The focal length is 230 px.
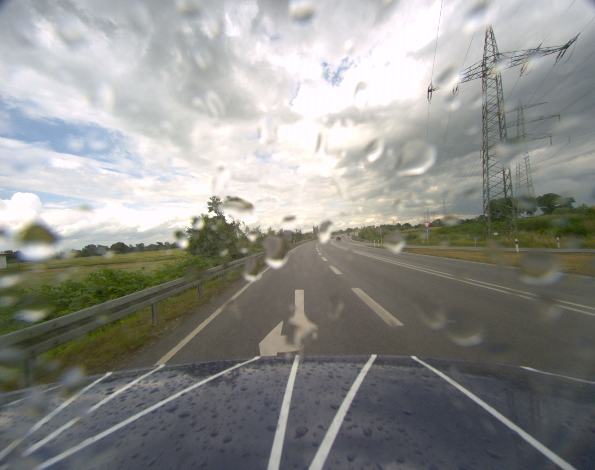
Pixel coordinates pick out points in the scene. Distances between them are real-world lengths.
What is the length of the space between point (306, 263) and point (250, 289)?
8094 mm

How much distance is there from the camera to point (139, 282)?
8764mm

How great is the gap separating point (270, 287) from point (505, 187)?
136ft

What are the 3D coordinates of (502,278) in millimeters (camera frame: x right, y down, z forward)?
(7694, 1632, 8470)

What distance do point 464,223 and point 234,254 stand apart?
240 feet

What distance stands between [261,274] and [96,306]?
6.18m

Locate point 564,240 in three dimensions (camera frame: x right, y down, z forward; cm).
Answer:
(2883, 59, 2442)

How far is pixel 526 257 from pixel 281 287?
18.1 metres

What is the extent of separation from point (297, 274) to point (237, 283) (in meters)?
2.88

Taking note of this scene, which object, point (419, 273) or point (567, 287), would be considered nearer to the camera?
point (567, 287)

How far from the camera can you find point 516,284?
733 centimetres

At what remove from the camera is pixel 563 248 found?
20744 millimetres

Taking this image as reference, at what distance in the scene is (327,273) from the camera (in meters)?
10.8

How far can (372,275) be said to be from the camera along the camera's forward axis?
10.0 metres

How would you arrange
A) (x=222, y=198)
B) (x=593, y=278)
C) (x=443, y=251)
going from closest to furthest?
(x=593, y=278) < (x=443, y=251) < (x=222, y=198)

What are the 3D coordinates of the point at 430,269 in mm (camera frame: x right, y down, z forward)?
(6446, 1715, 10991)

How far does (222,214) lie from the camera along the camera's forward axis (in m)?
69.0

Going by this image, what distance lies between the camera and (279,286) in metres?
8.13

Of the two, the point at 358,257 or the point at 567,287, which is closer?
the point at 567,287

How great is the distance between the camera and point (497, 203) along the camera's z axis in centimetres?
3208

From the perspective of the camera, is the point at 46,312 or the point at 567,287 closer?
the point at 46,312

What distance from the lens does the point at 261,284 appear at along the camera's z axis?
8.48 m

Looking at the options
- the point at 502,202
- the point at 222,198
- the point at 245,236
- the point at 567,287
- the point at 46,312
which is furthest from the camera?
the point at 222,198
